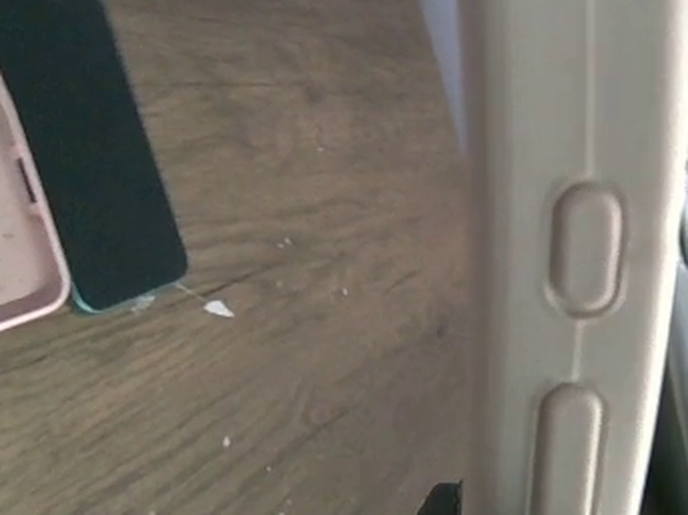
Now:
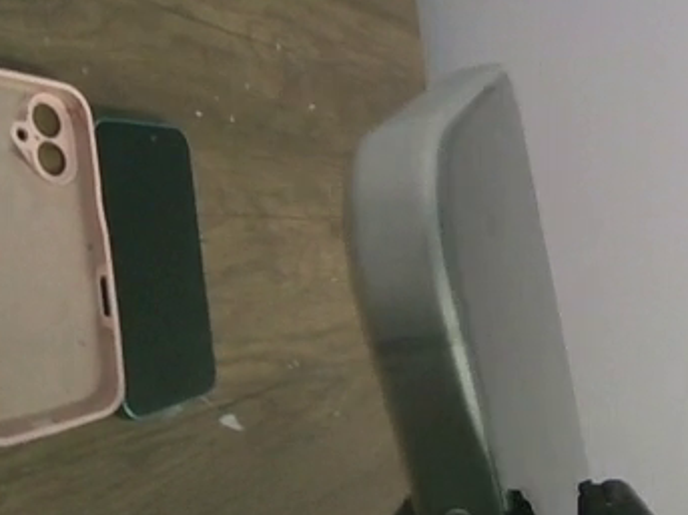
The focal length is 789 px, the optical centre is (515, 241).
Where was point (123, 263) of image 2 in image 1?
[42, 142]
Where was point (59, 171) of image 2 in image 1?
out of view
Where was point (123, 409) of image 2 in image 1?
[75, 304]
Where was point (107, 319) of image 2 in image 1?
[33, 206]
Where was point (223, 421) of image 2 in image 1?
[209, 309]
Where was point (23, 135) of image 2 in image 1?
out of view
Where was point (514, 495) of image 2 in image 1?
on the gripper
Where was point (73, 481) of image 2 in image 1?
[31, 386]
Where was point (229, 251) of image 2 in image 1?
[183, 124]
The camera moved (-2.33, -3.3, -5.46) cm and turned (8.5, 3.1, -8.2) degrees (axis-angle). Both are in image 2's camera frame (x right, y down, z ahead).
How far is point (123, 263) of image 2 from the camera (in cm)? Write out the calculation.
In image 1: (42, 142)
Lens distortion: small
With the camera's turn undone = (42, 142) rotated by (-8.5, -3.1, 8.2) degrees = (1, 187)
Shift in x = 1 − 123 = -122 px
Pixels from centre = 1 − 515 = -514 px
Depth = (focal length × move right − pixels from centre × move ahead) / shift = (789 × (-2.33) − (-514) × (-5.46)) / (-122) = (-1838.37 − 2806.44) / (-122) = -4644.81 / (-122) = 38.1 cm
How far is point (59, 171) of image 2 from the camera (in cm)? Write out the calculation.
In image 1: out of view, so can't triangulate
Depth by eye ≈ 35.3 cm
